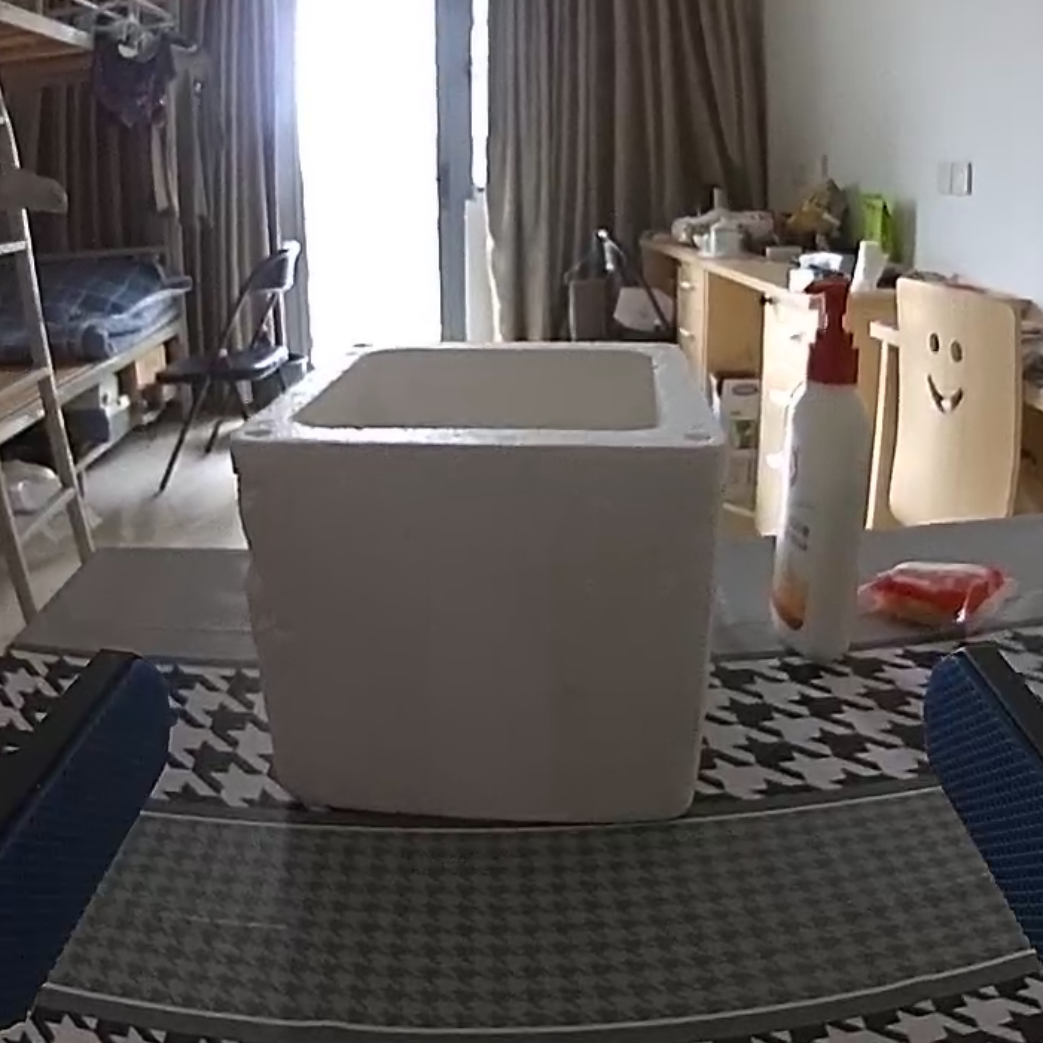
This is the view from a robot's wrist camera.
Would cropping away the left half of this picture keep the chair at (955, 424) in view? Yes
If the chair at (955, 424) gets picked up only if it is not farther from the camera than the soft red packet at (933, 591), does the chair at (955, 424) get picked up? No
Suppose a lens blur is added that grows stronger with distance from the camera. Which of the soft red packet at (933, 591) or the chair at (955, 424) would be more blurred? The chair
